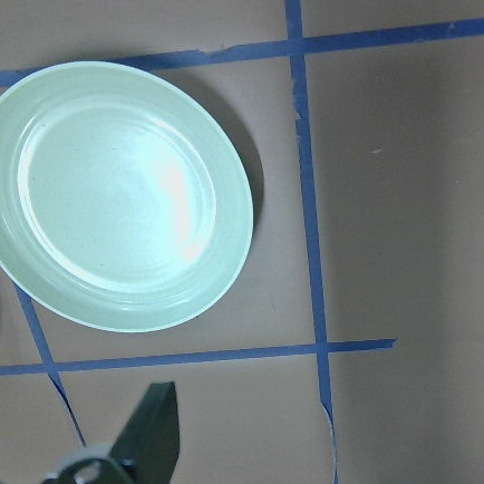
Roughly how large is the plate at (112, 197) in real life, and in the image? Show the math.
True size ≈ 19.5 cm
Opposite edges: (5, 92), (215, 302)
Size in the image = √((215 − 5)² + (302 − 92)²) = 297 px
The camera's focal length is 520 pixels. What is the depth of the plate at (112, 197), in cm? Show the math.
Depth = focal length × true size / size in the image = 520 × 19.5 / 297 = 34.1 cm
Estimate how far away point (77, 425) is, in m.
0.481
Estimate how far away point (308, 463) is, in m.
0.495
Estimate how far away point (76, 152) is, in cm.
36.2
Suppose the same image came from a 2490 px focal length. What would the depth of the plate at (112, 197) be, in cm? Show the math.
Depth = focal length × true size / size in the image = 2490 × 19.5 / 297 = 163.5 cm
